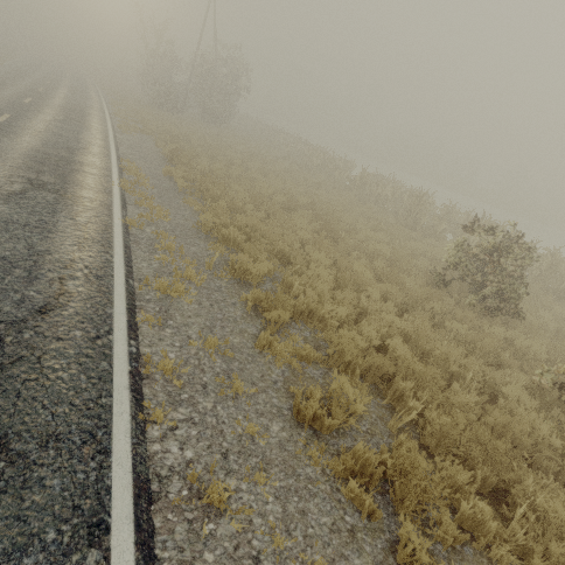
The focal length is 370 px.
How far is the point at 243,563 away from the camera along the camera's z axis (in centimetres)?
315

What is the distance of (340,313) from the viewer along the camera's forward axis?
23.2ft

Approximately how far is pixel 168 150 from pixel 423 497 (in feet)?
48.4

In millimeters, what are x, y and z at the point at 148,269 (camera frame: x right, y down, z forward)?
(-2514, -265, 6893)

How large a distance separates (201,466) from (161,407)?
814 millimetres

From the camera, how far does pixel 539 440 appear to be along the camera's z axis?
542 centimetres

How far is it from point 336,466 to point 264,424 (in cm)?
93

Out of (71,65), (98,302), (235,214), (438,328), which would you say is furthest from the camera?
(71,65)

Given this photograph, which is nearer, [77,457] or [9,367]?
[77,457]

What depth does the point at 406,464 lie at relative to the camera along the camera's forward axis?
152 inches

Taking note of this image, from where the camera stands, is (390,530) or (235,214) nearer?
(390,530)

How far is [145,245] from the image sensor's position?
25.3 ft

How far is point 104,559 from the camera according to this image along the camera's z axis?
8.92 ft

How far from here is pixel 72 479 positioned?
310cm

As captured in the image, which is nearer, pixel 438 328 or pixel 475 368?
pixel 475 368

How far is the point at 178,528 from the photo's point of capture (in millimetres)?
3189

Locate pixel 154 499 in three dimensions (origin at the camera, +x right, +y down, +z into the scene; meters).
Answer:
(-1.13, 1.89, 3.31)

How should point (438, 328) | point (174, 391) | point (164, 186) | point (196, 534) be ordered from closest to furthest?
point (196, 534), point (174, 391), point (438, 328), point (164, 186)

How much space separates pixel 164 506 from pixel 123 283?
3.65m

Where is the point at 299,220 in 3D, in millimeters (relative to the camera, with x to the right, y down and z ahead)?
(534, -2083, 12249)

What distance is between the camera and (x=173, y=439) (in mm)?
3920

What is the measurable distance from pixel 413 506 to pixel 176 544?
2.31 meters
